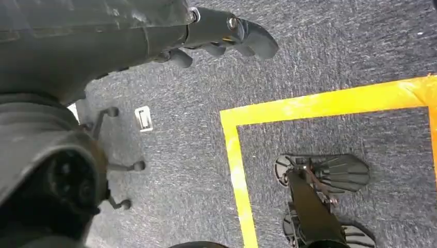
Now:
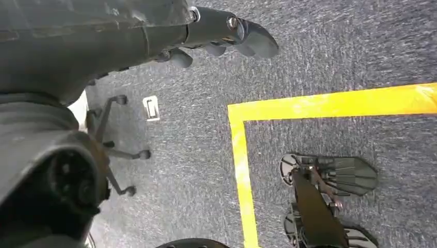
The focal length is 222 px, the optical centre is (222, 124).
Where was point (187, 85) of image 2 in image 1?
[179, 93]
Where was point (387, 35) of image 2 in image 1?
[368, 35]
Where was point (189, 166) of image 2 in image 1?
[185, 174]
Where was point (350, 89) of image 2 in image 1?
[337, 88]
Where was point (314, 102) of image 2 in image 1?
[303, 103]
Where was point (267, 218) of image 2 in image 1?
[265, 221]
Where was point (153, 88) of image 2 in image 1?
[144, 99]
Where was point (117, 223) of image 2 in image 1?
[114, 239]
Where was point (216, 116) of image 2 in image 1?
[208, 122]
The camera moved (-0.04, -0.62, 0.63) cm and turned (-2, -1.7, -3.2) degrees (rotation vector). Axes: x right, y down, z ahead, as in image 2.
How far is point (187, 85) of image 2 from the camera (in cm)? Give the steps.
In image 1: (179, 93)
Lens distortion: small
Without the rotation = (179, 93) rotated by (2, 1.7, 3.2) degrees = (188, 83)
Shift in y = 83 - 85 = -2 px, too small to triangulate
Depth by eye ≈ 81.5 cm
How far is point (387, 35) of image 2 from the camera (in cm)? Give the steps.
In image 1: (368, 35)
Lens distortion: small
Without the rotation = (368, 35) rotated by (2, 1.7, 3.2) degrees = (385, 33)
Shift in x = 385 - 387 = -2 px, too small to triangulate
Depth by eye ≈ 43.8 cm
